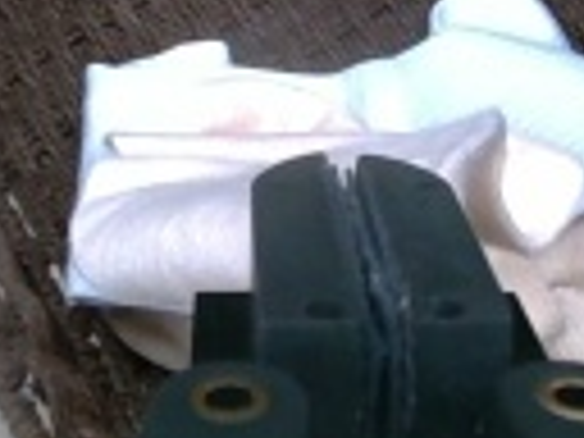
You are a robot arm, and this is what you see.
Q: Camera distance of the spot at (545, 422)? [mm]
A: ~71 millimetres.
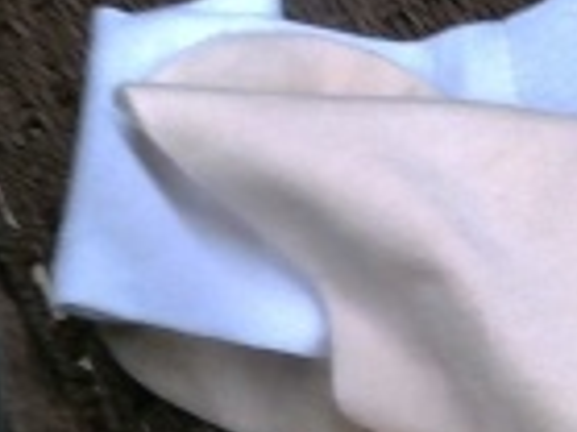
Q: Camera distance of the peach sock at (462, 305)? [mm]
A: ~153 millimetres.
